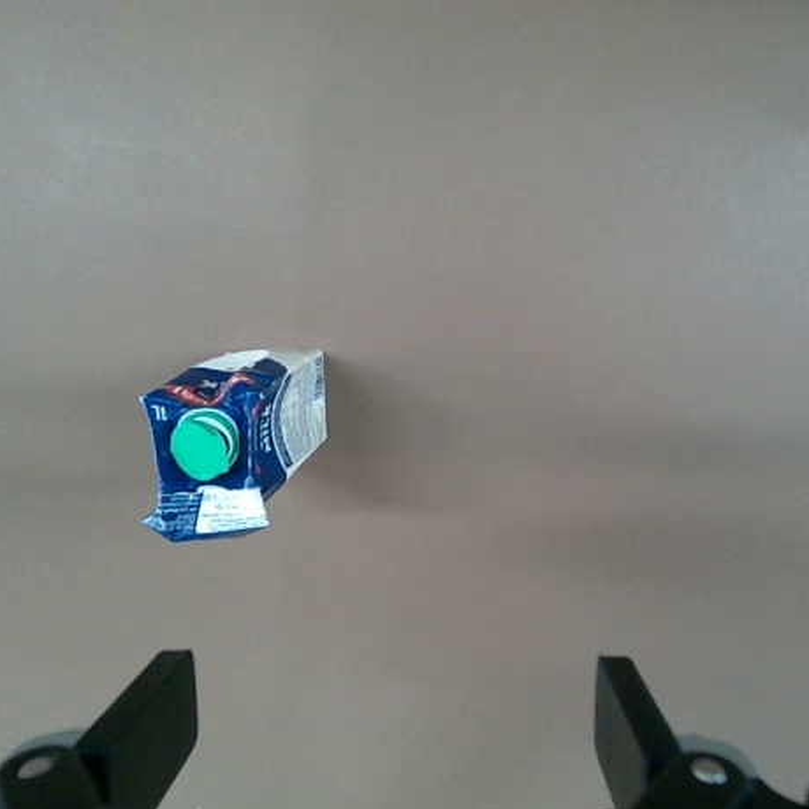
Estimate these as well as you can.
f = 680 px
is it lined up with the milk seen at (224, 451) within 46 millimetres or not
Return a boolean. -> False
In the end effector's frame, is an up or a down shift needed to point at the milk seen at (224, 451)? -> Up
